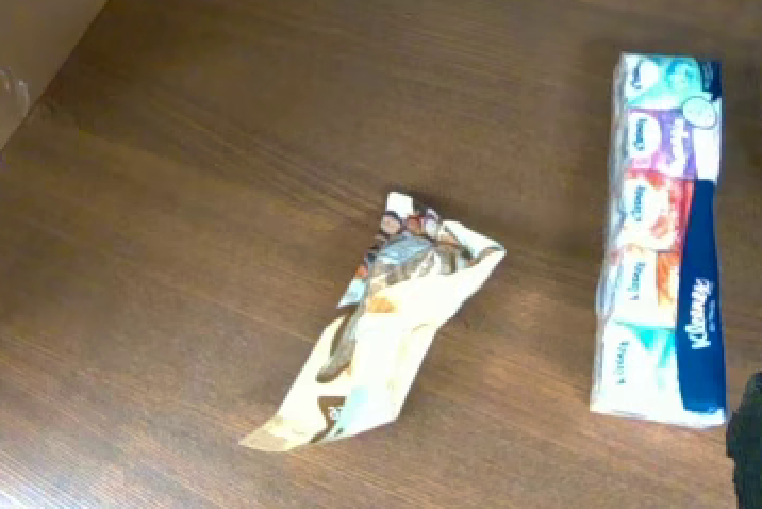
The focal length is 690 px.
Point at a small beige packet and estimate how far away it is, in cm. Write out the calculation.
Location: (431, 260)
Edges: (316, 442), (448, 222)
Span in the image = sqrt((448 - 316)^2 + (442 - 222)^2) = 257 px
True span ≈ 17.5 cm
Depth = focal length * true span / span in the image = 690 * 17.5 / 257 = 47.0 cm
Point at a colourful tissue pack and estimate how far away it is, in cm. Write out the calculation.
Location: (663, 354)
Edges: (608, 237), (714, 242)
Span in the image = sqrt((714 - 608)^2 + (242 - 237)^2) = 106 px
True span ≈ 6.7 cm
Depth = focal length * true span / span in the image = 690 * 6.7 / 106 = 43.6 cm
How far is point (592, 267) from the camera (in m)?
0.520
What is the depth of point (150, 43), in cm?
68.4
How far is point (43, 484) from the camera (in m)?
0.502
